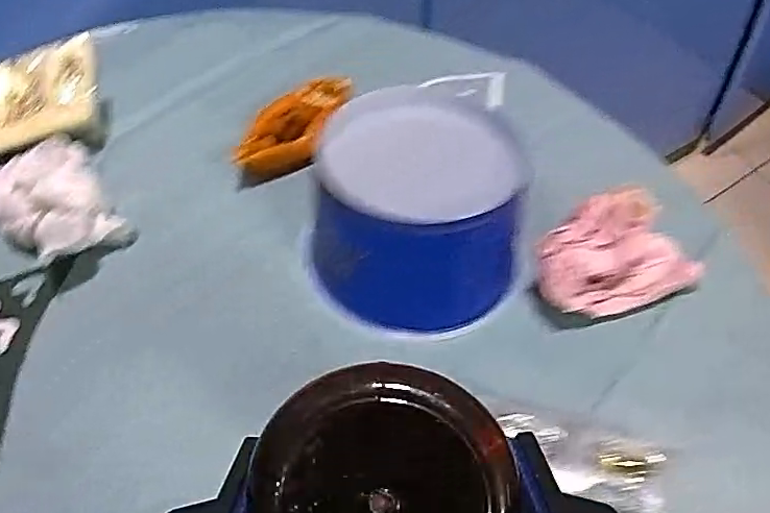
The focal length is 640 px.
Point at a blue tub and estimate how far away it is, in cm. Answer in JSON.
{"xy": [420, 178], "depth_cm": 20.2}
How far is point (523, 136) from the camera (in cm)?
29.4
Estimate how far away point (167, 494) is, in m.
0.186
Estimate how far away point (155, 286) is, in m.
0.234
